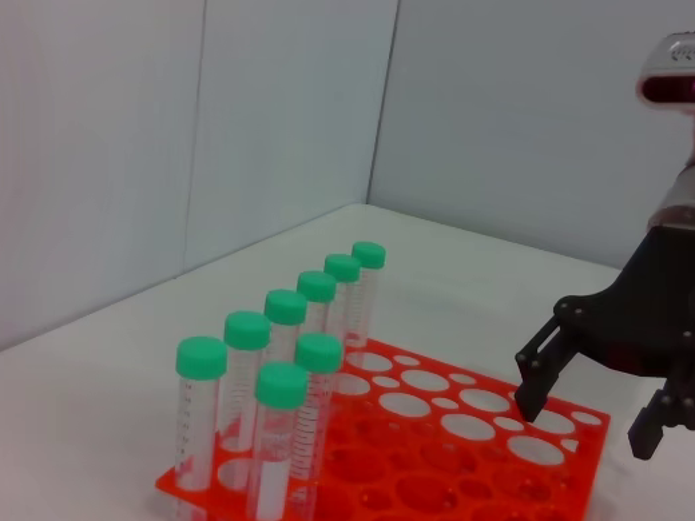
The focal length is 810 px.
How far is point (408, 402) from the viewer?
18.16 inches

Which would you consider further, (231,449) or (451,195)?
(451,195)

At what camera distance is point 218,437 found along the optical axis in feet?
1.215

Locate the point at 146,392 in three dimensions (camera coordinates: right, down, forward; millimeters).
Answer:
(-127, 83, 510)

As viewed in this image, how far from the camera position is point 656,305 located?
0.455 meters

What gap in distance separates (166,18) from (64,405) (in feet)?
0.938

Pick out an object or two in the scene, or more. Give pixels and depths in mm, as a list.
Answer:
- rack (484, 517): 362 mm

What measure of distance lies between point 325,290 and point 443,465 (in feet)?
0.339

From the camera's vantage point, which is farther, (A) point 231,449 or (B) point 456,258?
(B) point 456,258

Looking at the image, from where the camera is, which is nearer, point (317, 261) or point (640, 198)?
point (317, 261)

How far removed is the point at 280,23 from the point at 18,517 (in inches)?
19.13

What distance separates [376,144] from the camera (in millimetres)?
990

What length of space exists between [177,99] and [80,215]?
0.405 ft

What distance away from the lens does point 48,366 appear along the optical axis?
0.519m

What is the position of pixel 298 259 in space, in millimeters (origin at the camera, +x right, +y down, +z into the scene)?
(-47, -1, 778)

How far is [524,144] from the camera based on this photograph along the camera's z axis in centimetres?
92.1

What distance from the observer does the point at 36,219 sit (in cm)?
53.0

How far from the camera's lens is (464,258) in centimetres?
86.4
